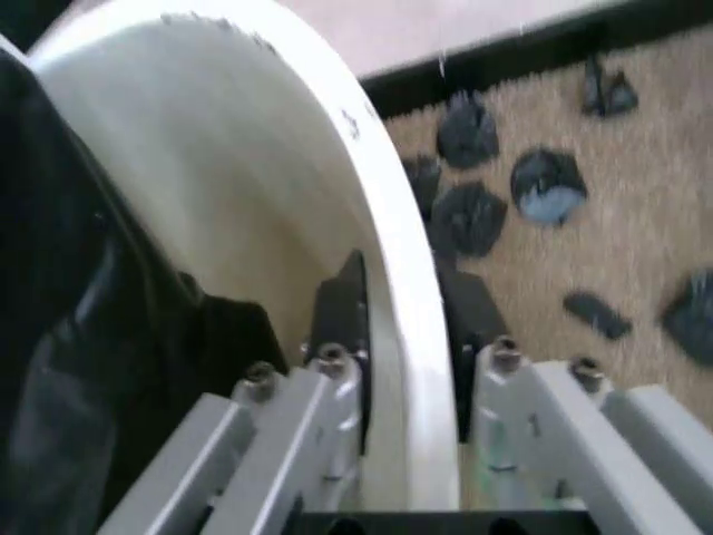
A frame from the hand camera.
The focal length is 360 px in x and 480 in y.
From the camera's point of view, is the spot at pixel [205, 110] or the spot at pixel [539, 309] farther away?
The spot at pixel [539, 309].
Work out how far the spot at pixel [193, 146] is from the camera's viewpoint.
184 millimetres.
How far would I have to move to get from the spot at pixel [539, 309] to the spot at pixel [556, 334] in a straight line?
22 millimetres.
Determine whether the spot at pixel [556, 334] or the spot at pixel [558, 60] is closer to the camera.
The spot at pixel [556, 334].
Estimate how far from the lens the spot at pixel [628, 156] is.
354 millimetres.
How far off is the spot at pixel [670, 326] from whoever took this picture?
310 millimetres.
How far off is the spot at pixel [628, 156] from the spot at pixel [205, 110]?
391 millimetres.
